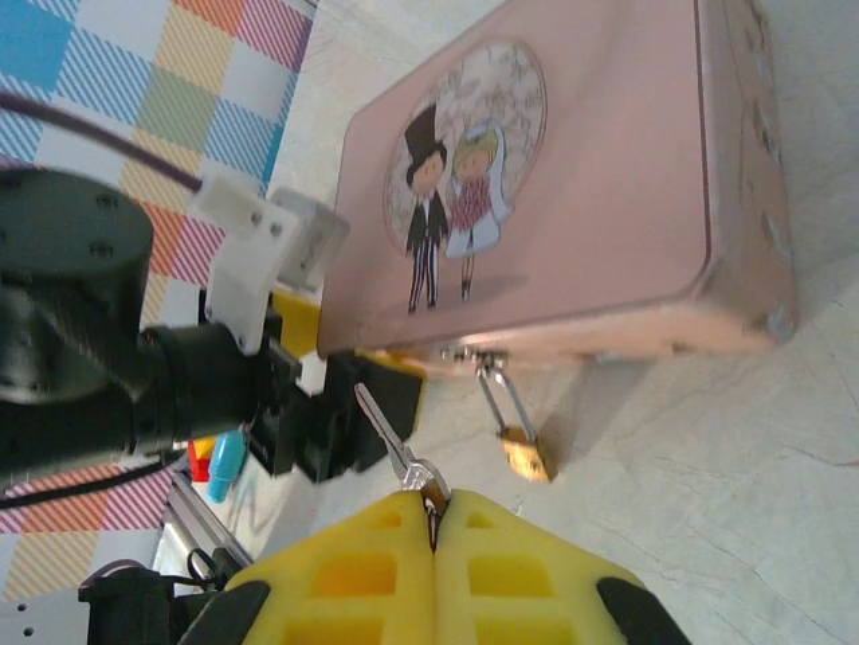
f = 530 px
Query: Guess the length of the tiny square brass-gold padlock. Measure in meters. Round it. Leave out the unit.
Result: 0.04
